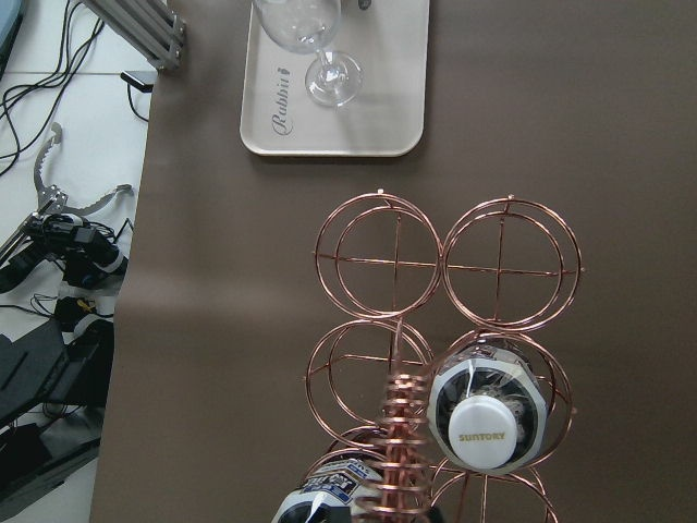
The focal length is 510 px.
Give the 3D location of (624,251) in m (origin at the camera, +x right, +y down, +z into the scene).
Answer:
(0.286, -0.014, 0.525)

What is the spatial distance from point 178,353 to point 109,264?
7.29 inches

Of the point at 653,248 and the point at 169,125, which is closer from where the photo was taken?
the point at 653,248

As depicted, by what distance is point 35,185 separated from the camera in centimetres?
78.0

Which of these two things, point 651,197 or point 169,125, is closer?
point 651,197

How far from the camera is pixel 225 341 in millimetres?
599

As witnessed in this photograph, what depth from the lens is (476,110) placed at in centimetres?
57.2

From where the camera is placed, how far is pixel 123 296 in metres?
0.625

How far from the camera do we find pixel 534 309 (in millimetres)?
537

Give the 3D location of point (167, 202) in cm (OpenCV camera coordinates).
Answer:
(-22.7, -7.8, 63.4)

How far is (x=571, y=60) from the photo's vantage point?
0.558m

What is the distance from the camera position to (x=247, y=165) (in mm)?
619

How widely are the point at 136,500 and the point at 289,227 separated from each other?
1.217 feet

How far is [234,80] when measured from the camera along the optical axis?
633 mm

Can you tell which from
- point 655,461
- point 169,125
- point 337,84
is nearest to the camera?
point 655,461

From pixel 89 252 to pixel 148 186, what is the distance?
120mm

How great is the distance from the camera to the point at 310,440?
0.567m

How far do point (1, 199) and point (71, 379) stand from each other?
1.264 feet

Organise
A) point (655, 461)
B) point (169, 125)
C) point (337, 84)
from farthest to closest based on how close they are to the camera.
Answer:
1. point (169, 125)
2. point (337, 84)
3. point (655, 461)

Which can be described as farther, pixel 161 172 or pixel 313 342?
pixel 161 172

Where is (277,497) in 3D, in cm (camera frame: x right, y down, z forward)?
(-8.1, 26.1, 56.8)

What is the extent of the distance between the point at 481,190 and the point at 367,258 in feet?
0.485

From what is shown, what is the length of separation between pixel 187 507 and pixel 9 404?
24.0cm
